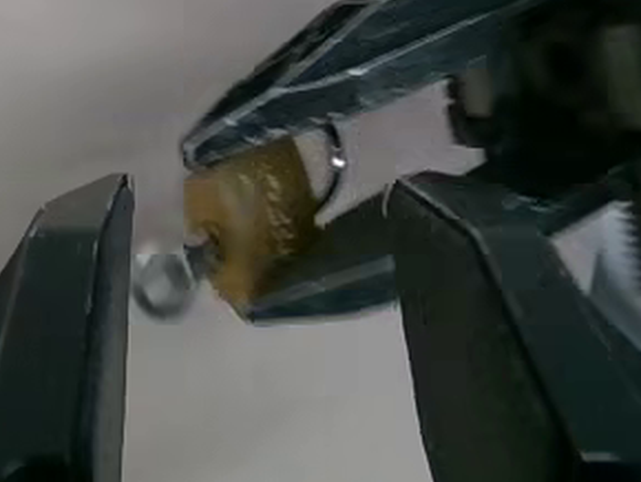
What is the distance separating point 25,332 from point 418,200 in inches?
1.80

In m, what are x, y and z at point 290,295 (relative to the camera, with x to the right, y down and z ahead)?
(-0.005, 0.008, 0.138)

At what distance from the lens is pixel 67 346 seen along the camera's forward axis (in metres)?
0.067

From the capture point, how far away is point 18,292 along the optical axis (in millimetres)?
72

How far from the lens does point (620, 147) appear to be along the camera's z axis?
0.160m

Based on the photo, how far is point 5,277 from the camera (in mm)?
74

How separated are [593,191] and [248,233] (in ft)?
0.205

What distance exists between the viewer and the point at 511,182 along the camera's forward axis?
165 mm

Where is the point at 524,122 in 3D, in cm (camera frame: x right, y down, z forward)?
(3.9, -2.3, 17.5)

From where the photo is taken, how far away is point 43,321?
69 millimetres

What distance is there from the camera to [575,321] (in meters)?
0.073

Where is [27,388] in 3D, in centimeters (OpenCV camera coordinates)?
(-2.2, 1.1, 6.5)

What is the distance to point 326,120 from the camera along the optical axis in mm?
131

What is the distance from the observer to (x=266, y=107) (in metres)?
0.127

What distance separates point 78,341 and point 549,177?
0.113 metres

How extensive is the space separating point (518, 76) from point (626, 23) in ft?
0.095
